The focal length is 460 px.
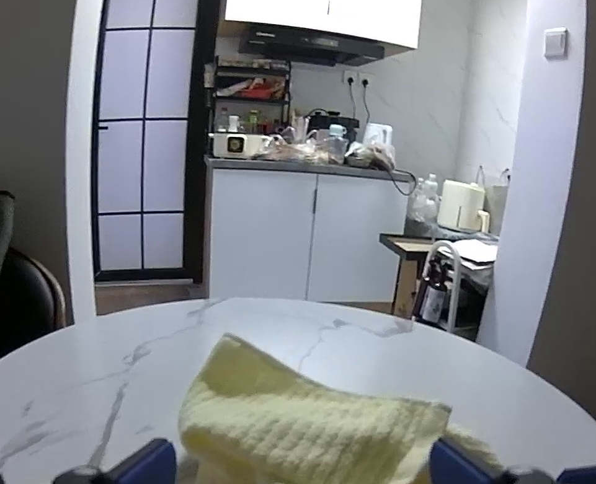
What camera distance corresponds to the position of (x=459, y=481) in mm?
109

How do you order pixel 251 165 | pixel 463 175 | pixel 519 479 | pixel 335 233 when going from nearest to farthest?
pixel 519 479 → pixel 251 165 → pixel 335 233 → pixel 463 175

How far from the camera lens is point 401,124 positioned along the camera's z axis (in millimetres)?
2722

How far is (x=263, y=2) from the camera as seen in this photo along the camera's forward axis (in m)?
2.02

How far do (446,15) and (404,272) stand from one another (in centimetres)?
187.8

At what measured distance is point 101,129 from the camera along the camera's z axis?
238.1 centimetres

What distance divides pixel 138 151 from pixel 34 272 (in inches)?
74.77

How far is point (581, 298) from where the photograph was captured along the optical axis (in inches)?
45.60

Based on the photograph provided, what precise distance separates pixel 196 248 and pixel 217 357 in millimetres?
2411

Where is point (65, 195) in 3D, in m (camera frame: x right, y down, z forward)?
(-0.435, -0.105, 0.788)

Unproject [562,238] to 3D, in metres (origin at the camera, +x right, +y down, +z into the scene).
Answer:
(0.705, -0.038, 1.086)

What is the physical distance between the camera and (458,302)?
1.40 meters

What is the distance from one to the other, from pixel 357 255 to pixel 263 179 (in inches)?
24.12

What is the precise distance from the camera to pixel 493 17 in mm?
2454

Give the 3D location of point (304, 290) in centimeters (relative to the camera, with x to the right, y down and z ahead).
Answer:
(3.1, 24.7, 230.6)

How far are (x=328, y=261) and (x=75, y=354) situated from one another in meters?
1.94

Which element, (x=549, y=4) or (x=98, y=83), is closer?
(x=549, y=4)

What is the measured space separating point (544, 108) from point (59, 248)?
4.139 ft

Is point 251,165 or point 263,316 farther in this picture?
point 251,165

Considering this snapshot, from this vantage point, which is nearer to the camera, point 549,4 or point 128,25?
point 549,4

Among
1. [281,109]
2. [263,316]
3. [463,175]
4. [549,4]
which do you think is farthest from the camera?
[463,175]

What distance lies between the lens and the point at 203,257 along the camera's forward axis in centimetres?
261.3

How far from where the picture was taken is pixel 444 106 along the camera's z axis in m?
2.77
